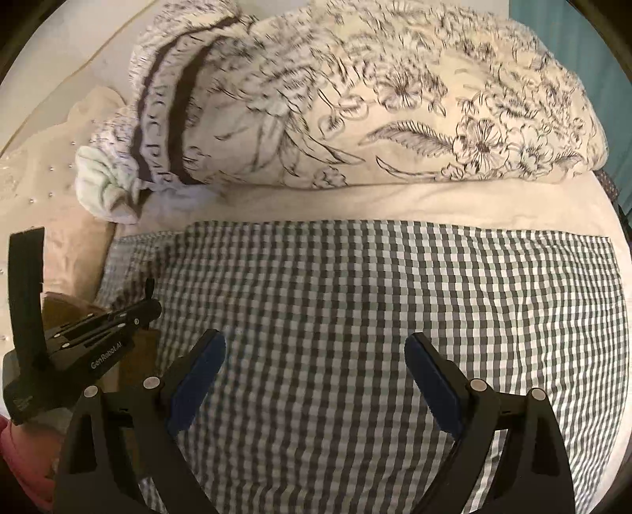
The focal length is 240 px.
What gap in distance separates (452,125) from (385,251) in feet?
0.680

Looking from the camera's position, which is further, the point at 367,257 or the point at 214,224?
the point at 214,224

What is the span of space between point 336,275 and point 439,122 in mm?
256

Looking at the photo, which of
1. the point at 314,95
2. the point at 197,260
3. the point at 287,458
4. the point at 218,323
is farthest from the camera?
the point at 197,260

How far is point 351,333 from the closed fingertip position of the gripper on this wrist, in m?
0.155

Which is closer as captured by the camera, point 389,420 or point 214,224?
point 389,420

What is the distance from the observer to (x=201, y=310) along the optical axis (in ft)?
1.075

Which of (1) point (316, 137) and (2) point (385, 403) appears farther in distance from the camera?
(1) point (316, 137)

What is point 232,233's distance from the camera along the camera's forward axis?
372 mm

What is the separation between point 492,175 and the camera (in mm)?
290

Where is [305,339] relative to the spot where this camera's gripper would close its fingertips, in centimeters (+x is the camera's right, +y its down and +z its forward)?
(-1.4, 5.1, 15.3)

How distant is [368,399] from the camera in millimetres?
235

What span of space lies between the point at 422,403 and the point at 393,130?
33.3 cm

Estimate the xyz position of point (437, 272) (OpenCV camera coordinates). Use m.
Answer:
(0.153, 0.009, 0.281)

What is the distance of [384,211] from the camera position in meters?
0.337

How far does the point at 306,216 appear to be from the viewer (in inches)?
14.27

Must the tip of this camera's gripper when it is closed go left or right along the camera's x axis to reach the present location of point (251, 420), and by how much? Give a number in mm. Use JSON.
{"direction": "left", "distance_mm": 80}

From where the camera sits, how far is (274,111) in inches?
10.74

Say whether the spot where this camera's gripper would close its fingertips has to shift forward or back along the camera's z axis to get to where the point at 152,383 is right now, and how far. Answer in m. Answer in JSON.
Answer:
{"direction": "back", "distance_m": 0.062}

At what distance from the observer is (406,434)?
207 millimetres

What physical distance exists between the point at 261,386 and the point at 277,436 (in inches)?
2.60

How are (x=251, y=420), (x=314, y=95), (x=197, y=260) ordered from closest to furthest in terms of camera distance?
(x=251, y=420) < (x=314, y=95) < (x=197, y=260)

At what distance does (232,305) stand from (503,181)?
48.1 cm

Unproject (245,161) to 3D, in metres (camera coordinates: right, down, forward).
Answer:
(-0.101, -0.147, 0.313)

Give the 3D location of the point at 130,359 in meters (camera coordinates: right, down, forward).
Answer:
(-0.267, 0.135, 0.254)

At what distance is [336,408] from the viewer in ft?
0.778

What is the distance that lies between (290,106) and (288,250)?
0.200 meters
